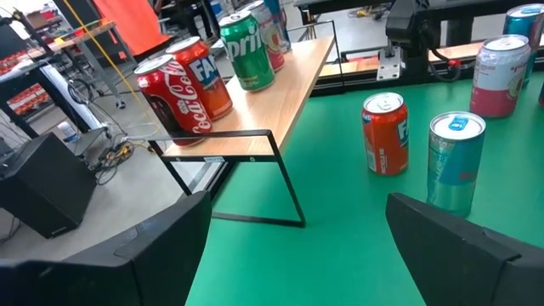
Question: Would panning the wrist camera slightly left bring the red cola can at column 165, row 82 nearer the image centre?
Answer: yes

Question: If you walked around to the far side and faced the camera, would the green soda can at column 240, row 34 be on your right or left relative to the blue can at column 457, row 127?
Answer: right

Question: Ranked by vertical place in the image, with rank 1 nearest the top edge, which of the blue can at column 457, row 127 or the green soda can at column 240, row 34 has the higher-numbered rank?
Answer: the blue can

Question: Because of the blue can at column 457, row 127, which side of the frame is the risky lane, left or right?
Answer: right

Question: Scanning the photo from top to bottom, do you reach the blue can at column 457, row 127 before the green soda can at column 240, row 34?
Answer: no

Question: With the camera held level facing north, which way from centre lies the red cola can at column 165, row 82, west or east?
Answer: west

